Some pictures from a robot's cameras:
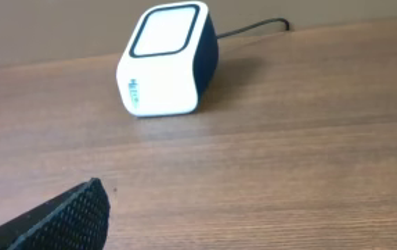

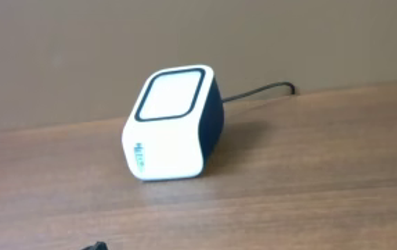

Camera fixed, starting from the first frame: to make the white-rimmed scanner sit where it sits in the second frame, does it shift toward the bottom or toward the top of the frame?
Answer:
toward the bottom
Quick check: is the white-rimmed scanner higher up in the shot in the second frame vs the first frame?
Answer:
no
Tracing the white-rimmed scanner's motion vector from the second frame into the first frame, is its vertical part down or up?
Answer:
up
